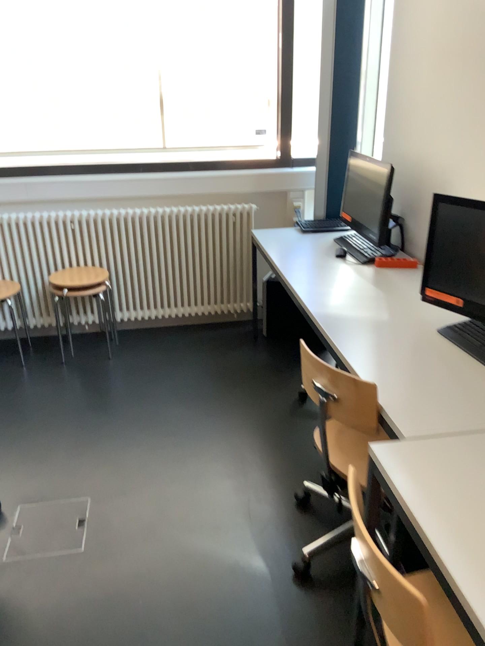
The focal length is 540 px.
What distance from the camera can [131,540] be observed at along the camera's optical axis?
78.3 inches

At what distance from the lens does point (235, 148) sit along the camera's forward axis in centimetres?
361

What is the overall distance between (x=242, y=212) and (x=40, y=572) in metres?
2.39

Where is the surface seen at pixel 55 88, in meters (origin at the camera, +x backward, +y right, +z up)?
(-3.32, -1.14, 1.40)

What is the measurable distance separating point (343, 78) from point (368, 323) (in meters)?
1.79

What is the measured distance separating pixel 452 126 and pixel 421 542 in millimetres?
1823

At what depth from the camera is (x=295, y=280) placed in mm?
2434

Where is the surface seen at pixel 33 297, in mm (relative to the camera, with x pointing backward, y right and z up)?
(-3521, -1361, 119)

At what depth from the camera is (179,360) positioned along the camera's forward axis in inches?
129

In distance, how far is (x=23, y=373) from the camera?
319 cm

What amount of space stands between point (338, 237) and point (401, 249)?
1.23ft

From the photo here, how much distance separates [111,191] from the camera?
3383 mm

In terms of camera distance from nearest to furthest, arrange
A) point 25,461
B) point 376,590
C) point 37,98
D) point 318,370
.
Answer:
1. point 376,590
2. point 318,370
3. point 25,461
4. point 37,98

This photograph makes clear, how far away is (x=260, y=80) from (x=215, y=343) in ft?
5.66

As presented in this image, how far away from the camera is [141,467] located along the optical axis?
2375 millimetres

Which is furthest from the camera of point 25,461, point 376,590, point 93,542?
point 25,461

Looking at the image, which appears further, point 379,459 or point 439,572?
point 379,459

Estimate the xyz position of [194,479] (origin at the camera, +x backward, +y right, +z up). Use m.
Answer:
(-2.30, -0.20, -0.70)

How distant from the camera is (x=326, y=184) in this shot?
10.8ft

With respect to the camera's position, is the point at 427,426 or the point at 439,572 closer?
the point at 439,572

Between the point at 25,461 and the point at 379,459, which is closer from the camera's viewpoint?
the point at 379,459

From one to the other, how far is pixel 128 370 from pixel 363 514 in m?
2.04

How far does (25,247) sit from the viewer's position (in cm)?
338
